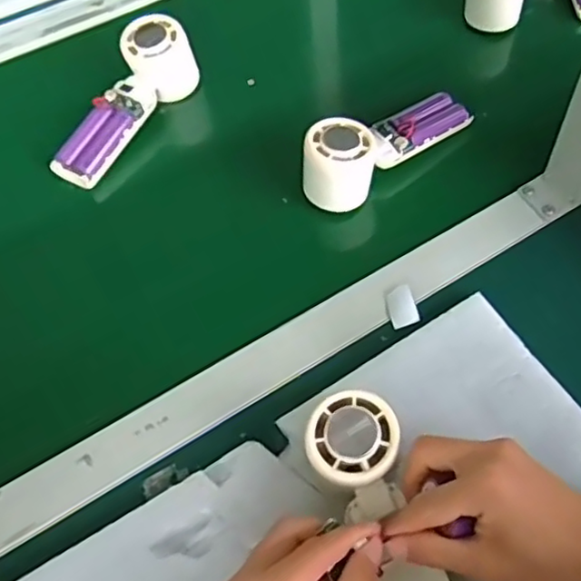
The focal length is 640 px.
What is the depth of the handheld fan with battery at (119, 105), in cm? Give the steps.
Endpoints: (178, 20), (85, 189)
Physical size ≈ 16.8 cm
Apparent size = √((178 - 85)² + (189 - 20)²) = 193 px
Depth = focal length · physical size / apparent size = 640 · 16.8 / 193 = 55.7 cm
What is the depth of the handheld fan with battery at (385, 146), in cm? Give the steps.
Endpoints: (307, 200), (448, 94)
Physical size ≈ 14.7 cm
Apparent size = √((448 - 307)² + (200 - 94)²) = 176 px
Depth = focal length · physical size / apparent size = 640 · 14.7 / 176 = 53.5 cm
